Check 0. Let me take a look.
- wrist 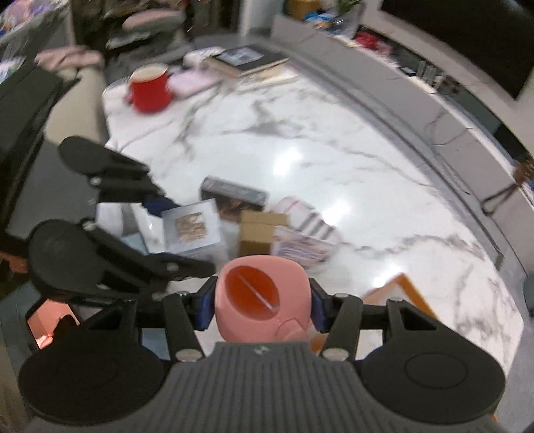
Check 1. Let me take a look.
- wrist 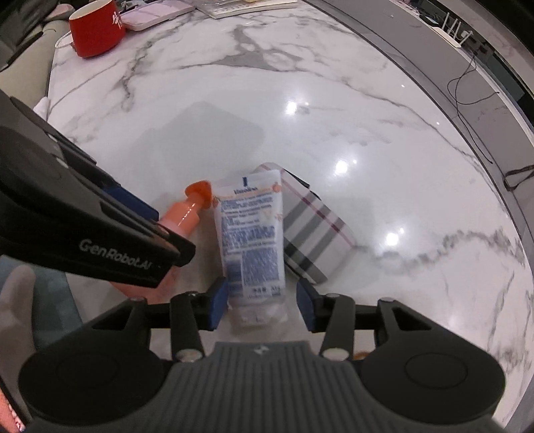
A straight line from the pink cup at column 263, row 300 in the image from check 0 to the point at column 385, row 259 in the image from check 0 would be 0.313 m long.
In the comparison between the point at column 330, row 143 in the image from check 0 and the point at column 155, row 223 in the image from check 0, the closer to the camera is the point at column 155, row 223 in the image from check 0.
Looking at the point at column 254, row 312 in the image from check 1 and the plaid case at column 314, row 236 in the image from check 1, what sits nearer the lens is the point at column 254, row 312 in the image from check 1.
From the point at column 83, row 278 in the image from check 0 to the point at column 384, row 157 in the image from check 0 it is 0.589 m.
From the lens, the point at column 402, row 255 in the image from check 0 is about 0.377 m away.
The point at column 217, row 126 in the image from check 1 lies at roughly 0.249 m from the camera.
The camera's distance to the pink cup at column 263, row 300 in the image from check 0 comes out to 0.125 m.
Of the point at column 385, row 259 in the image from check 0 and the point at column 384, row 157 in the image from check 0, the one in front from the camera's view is the point at column 385, row 259 in the image from check 0.
